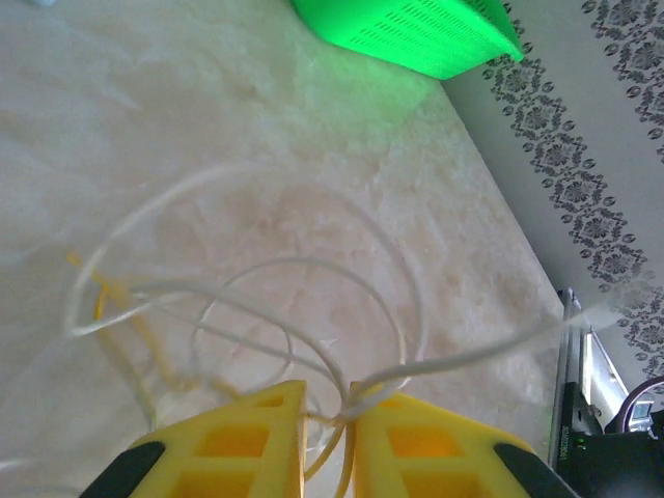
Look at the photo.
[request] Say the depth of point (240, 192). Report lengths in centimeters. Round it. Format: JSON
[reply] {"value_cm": 21}
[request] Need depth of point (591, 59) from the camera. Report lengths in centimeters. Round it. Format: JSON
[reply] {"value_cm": 51}
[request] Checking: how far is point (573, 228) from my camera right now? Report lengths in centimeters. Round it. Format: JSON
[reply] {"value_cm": 59}
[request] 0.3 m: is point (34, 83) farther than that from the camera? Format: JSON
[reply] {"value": false}
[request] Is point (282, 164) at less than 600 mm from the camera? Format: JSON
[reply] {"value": true}
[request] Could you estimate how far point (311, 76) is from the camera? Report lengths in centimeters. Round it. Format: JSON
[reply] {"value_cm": 30}
